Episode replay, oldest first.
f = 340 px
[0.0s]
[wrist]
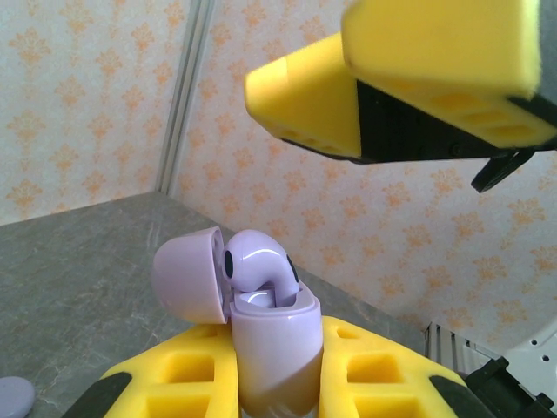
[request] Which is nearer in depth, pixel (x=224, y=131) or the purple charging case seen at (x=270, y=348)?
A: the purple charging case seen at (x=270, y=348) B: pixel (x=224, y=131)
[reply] A
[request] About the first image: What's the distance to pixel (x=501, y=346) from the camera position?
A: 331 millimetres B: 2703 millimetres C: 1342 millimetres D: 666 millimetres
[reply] D
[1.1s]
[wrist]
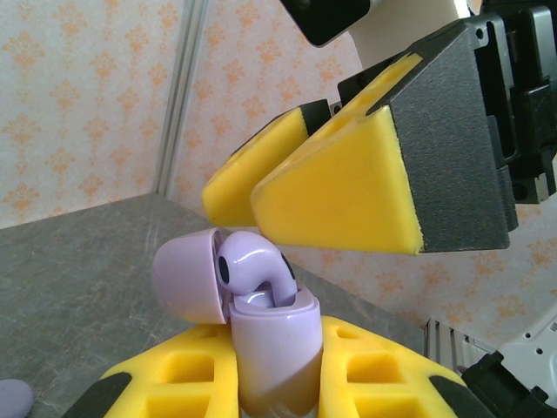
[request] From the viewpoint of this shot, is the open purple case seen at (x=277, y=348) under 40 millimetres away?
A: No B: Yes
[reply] A
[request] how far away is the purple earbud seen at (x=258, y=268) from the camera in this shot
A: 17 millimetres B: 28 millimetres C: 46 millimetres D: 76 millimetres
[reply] D
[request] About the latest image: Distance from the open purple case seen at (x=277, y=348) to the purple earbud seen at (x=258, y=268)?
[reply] 17 millimetres
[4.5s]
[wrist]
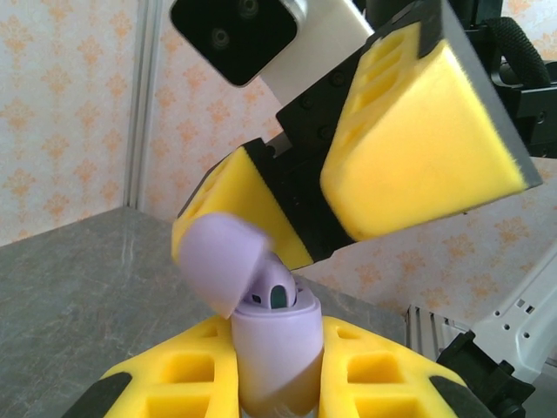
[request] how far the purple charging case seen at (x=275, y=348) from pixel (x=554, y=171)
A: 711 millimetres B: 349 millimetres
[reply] A
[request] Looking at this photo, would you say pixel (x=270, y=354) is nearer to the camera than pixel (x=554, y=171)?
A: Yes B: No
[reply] A
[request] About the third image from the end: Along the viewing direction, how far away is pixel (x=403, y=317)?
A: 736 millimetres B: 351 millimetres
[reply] A
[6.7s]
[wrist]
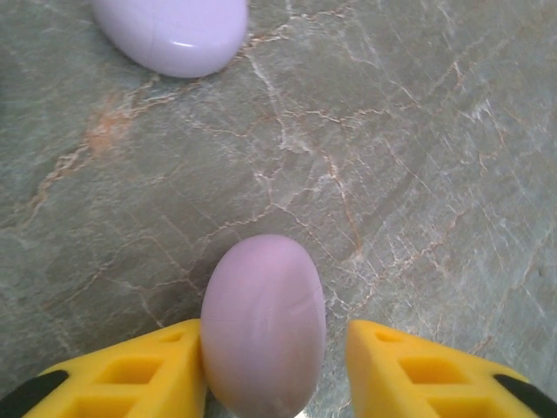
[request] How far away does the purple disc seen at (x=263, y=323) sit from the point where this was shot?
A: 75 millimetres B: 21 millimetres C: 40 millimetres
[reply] A
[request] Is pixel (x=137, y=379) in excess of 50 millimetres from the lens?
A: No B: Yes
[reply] B
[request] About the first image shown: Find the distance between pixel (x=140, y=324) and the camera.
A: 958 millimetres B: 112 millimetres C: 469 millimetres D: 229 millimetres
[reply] C
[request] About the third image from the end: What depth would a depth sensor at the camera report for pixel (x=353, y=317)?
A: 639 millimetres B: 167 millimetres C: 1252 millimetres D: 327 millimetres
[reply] A
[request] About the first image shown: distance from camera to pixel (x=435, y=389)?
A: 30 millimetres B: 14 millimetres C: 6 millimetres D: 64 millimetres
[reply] D
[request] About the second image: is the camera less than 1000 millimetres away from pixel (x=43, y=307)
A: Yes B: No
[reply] A
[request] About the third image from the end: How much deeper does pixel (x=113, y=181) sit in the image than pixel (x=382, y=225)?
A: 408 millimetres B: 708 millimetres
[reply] B
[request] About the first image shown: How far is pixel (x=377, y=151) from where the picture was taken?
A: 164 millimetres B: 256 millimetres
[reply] A
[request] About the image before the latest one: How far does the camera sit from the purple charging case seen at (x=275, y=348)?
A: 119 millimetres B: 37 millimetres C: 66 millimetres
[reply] C
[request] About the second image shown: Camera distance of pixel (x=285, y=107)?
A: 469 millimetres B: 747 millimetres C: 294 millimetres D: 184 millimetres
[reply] B
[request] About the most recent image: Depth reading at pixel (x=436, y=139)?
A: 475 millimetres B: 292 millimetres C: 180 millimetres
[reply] C
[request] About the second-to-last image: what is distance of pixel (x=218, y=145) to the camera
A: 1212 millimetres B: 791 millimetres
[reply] B
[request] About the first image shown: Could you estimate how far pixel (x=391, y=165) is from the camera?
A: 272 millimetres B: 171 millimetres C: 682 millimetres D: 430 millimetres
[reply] C
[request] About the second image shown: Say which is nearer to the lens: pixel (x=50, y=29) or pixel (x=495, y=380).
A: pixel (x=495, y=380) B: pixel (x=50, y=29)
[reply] A
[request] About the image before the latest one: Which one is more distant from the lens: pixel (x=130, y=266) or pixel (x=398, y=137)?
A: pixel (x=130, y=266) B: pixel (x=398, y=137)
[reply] A
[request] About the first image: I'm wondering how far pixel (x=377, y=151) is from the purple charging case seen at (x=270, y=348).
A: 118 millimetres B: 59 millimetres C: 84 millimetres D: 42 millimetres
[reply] A
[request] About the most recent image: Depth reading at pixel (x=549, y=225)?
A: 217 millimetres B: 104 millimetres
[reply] A
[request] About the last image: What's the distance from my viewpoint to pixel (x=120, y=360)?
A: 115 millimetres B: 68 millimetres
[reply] B
